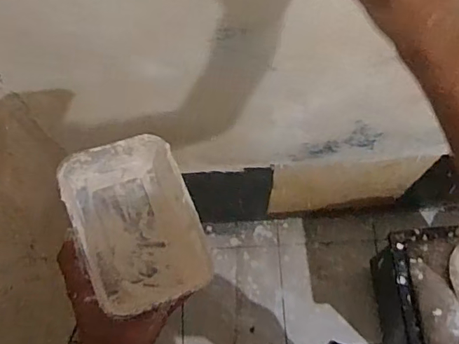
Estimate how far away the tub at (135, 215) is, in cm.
50.6
